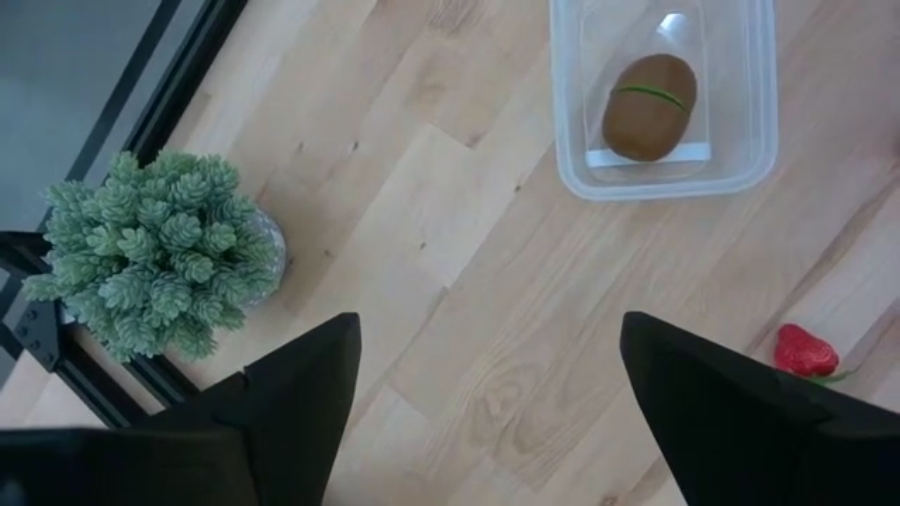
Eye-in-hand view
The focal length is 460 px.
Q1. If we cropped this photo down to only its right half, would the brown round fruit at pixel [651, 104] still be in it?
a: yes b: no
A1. a

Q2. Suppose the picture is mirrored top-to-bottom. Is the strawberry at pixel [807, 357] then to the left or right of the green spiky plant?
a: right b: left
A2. a

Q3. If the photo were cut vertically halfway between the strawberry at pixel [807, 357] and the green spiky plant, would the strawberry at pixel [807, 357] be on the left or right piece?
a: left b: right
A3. b

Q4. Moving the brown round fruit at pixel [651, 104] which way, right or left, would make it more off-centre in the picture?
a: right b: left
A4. a

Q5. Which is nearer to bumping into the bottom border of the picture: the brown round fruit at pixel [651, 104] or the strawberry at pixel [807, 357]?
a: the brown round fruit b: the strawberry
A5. b

